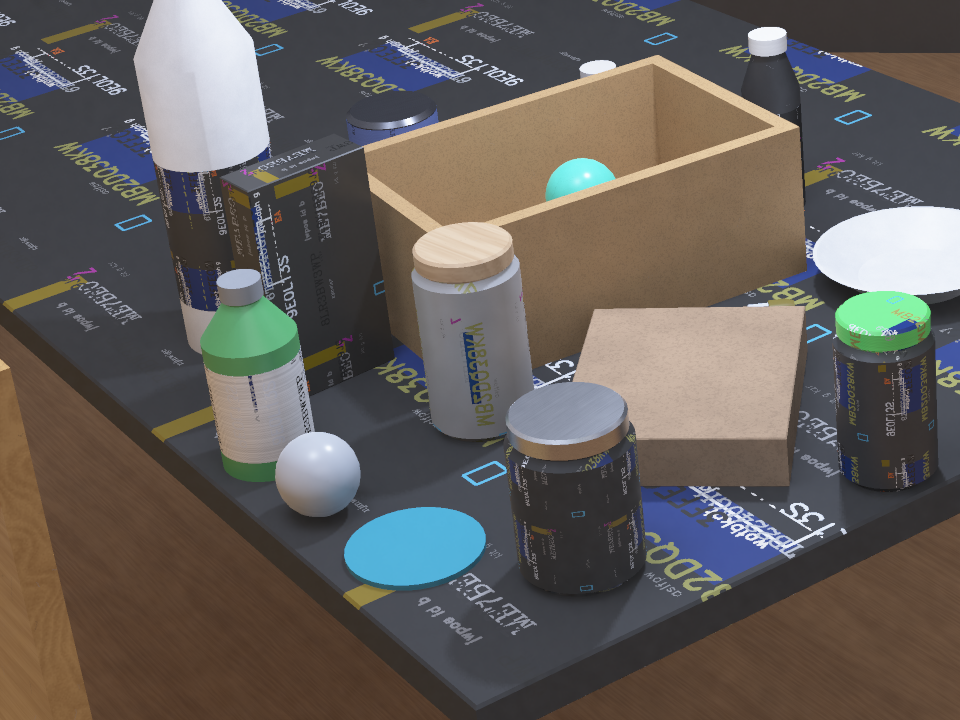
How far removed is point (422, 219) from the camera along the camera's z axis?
5.598ft

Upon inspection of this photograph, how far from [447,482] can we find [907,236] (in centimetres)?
45.6

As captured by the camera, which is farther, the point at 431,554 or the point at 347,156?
the point at 347,156

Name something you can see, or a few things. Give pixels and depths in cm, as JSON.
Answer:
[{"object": "bottle", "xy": [254, 378], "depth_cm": 160.5}, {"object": "box", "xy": [315, 253], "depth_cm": 170.4}]

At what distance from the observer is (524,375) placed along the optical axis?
164.8 centimetres

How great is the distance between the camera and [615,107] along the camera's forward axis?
1920 mm

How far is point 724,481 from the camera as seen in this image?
1568 millimetres

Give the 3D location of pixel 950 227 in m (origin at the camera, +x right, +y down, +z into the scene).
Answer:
(0.362, -0.102, 1.835)

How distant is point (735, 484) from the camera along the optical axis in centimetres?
156.8

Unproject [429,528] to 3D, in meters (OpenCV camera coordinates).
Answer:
(-0.033, 0.110, 1.559)

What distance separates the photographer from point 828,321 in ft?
5.761

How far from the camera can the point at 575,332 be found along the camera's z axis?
1.749 meters

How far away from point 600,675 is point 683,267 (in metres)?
0.434

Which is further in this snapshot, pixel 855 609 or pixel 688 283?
pixel 855 609

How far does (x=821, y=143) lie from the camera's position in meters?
2.039

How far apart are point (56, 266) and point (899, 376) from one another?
2.621 feet

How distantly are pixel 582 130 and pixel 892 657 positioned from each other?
87.8cm

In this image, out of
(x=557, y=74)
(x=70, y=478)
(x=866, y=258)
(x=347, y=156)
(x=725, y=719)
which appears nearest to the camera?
(x=347, y=156)
